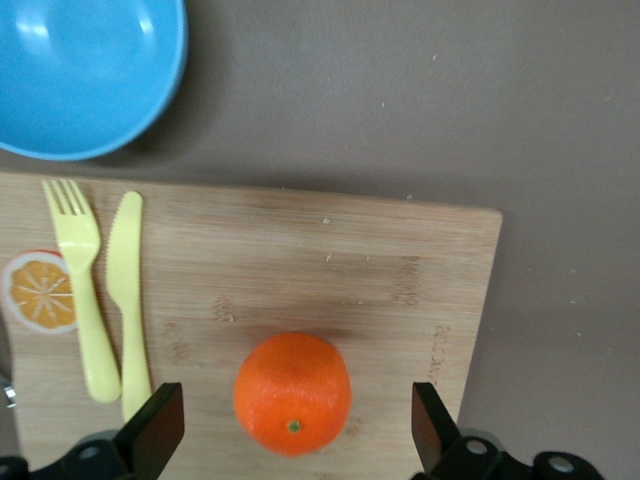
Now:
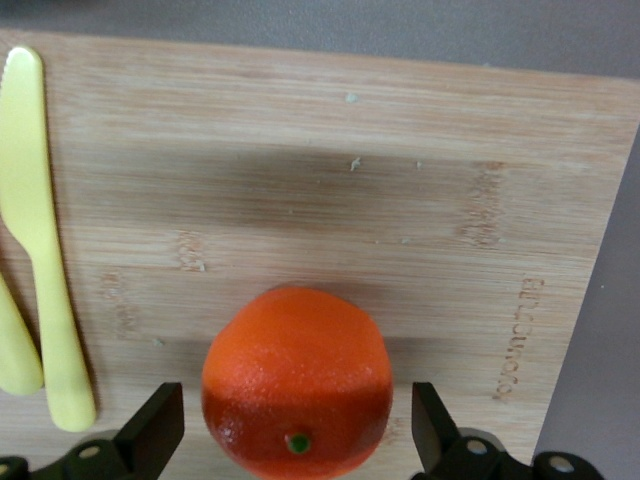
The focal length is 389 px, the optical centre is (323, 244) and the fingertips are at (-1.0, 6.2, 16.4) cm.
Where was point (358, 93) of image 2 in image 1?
[330, 218]
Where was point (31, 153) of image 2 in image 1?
[130, 250]
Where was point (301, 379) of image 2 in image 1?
[295, 390]
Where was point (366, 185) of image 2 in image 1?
[336, 269]
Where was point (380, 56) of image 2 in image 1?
[344, 193]
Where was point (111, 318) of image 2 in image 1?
[169, 351]
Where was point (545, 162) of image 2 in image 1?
[444, 256]
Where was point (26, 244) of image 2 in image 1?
[119, 304]
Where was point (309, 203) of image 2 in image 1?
[300, 280]
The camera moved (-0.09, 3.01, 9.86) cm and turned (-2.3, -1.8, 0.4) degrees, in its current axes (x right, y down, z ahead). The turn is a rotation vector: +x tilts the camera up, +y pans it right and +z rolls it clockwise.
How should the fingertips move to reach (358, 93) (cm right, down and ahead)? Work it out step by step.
Same point in image 1: (330, 218)
Lens distortion: small
Corrected for the turn = (330, 218) rotated by (2.3, 1.8, -0.4) degrees = (342, 202)
Disparity in y = 202 − 93 = 109 px
Pixels from centre = 202 − 244 = -42 px
Depth = (focal length × move down − pixels from centre × move ahead) / disparity = (389 × 3.01 − (-42) × 9.86) / 109 = (1170.89 − (-414.12)) / 109 = 1585.01 / 109 = 14.5 cm
Right of the camera = (x − centre x) × depth / focal length = (358 − 323) × 14.5 / 389 = 1.3 cm
Down from the camera = (y − centre y) × depth / focal length = (93 − 244) × 14.5 / 389 = -5.6 cm
From the fingertips = (right, down, depth) − fingertips = (1.3, -5.6, 14.5) − (-1.0, 6.2, 16.4) = (2.3, -11.8, -1.9) cm
Would closing now pinch that exact spot? no
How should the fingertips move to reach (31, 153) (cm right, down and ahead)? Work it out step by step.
Same point in image 1: (130, 250)
Lens distortion: small
Corrected for the turn = (130, 250) rotated by (2.3, 1.8, -0.4) degrees = (145, 236)
Disparity in x = 145 − 31 = 114 px
Pixels from centre = 145 − 323 = -178 px
Depth = (focal length × move right − pixels from centre × move ahead) / disparity = (389 × (-0.09) − (-178) × 9.86) / 114 = (-35.01 − (-1755.08)) / 114 = 1720.07 / 114 = 15.1 cm
Right of the camera ≈ -11.5 cm
Down from the camera ≈ -3.6 cm
From the fingertips = (right, down, depth) − fingertips = (-11.5, -3.6, 15.1) − (-1.0, 6.2, 16.4) = (-10.5, -9.8, -1.3) cm
Would closing now pinch that exact spot? no
